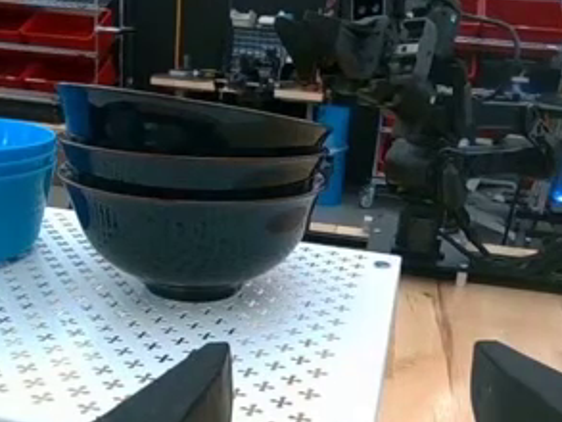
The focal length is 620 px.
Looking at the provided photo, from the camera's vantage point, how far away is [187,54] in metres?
5.182

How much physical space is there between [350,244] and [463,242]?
143 millimetres

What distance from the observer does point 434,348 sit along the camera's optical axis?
55.9 cm

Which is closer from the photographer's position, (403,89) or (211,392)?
(211,392)

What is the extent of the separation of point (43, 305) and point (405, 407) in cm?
29.6

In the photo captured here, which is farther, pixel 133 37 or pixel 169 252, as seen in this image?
pixel 133 37

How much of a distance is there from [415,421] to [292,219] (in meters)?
0.244

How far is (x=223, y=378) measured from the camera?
9.2 centimetres

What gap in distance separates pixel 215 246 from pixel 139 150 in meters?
0.048

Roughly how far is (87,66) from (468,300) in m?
4.759

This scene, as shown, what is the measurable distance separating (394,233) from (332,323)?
0.521m

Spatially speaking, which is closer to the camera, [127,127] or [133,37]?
[127,127]

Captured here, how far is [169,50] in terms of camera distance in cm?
518.5

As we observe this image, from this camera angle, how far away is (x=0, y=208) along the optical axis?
0.980ft

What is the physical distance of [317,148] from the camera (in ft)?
0.893

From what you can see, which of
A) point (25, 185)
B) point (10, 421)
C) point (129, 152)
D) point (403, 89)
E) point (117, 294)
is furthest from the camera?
point (403, 89)

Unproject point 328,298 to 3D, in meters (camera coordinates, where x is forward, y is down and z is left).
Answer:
(0.298, 0.043, -0.023)

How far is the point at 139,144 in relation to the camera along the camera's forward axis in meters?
0.247

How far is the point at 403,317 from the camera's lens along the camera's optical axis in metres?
0.625

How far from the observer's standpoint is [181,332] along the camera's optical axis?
248 millimetres

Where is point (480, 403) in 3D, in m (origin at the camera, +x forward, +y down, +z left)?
(0.099, 0.032, -0.033)

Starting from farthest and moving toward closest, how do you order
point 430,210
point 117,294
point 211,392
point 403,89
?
point 430,210, point 403,89, point 117,294, point 211,392

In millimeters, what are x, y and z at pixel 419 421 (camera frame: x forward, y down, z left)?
(438, 153, -101)
